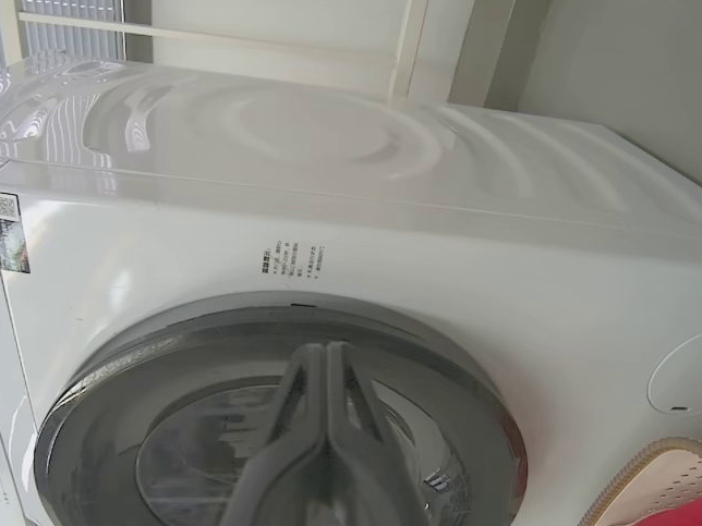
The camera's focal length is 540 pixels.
**what depth is the spot at column 535, row 352 at
(Unit: inches) Round it.**
18 inches or so.

**As seen in the photo, which lies farther from the camera: the spot at column 484, row 363 or the spot at column 346, row 19?**
the spot at column 346, row 19

**the depth at the spot at column 8, row 86 (inches)? Round it.**
22 inches.

